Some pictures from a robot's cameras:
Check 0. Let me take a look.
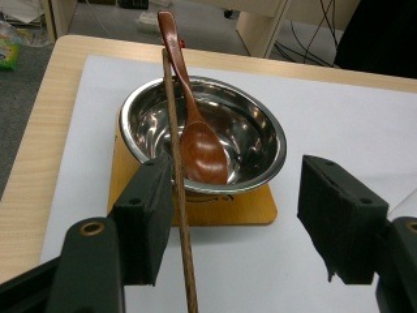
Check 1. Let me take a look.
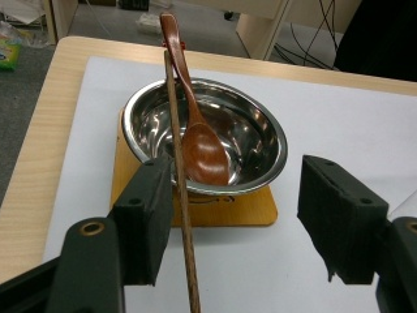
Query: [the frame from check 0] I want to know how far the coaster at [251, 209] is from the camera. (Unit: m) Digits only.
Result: 0.242
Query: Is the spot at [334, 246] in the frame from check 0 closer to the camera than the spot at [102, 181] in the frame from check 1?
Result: yes
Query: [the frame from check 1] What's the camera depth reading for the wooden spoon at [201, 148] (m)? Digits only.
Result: 0.246
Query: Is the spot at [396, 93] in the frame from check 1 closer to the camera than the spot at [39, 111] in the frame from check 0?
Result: no
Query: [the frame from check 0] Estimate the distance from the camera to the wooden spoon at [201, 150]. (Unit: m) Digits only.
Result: 0.243
